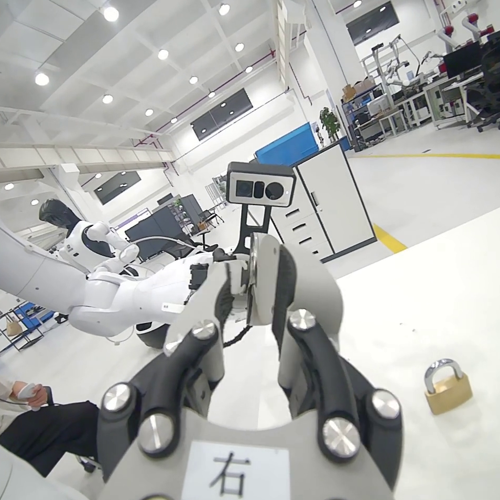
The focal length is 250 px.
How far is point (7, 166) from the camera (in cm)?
366.0
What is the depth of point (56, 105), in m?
3.797
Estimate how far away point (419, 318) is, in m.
0.364
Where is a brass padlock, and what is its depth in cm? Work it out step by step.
Location: (448, 390)
Opposite edges: (424, 395), (466, 374)
Apparent size = √((466 - 424)² + (395 - 374)²) = 47 px
Actual size ≈ 4.4 cm
Distance = focal length · actual size / apparent size = 250 · 4.4 / 47 = 23.4 cm
